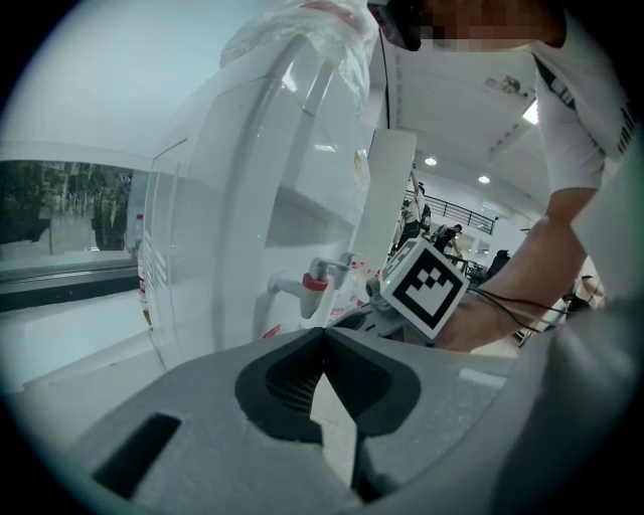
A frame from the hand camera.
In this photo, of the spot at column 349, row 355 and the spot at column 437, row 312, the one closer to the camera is the spot at column 349, row 355.
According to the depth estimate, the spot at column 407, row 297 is 0.11 meters from the camera.
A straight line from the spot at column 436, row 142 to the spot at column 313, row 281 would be 3.42 meters long.
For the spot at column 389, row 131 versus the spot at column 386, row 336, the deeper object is the spot at column 389, row 131.
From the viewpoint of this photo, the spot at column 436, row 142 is 1.96 meters away.
